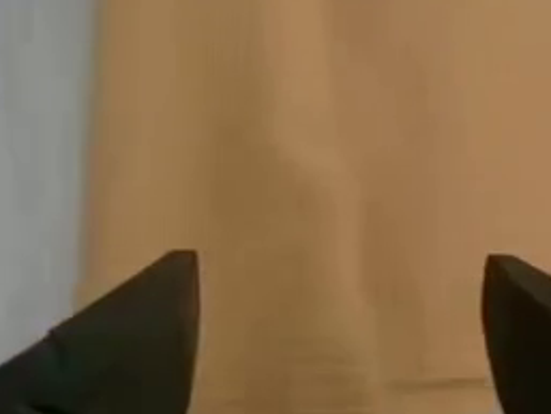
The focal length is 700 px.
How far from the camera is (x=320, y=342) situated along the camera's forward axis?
17.0 centimetres

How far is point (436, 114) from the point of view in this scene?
200 mm

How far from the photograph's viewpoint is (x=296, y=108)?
0.186 m

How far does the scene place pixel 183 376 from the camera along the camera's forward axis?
0.306 ft

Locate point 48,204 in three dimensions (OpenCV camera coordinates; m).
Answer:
(-0.057, -0.001, 0.175)

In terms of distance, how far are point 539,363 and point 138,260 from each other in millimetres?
107

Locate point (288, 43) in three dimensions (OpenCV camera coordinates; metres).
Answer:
(0.004, -0.046, 0.191)

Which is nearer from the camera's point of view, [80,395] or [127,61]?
[80,395]

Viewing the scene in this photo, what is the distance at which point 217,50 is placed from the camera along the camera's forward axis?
0.618 feet

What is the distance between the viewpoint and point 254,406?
16.6cm

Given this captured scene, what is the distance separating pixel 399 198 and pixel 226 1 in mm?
74

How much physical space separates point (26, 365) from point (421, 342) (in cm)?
12.8

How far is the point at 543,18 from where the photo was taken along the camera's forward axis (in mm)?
218

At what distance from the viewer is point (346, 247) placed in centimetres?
17.9

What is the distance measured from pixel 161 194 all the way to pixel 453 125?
0.282 ft

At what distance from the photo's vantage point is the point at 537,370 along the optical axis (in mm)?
88

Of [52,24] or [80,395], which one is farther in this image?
[52,24]

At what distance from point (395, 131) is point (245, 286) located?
62 millimetres

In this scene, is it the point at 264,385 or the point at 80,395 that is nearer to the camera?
the point at 80,395

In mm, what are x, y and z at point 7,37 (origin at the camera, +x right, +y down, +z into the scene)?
(-73, -46, 185)

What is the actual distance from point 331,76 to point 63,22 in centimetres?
7.6
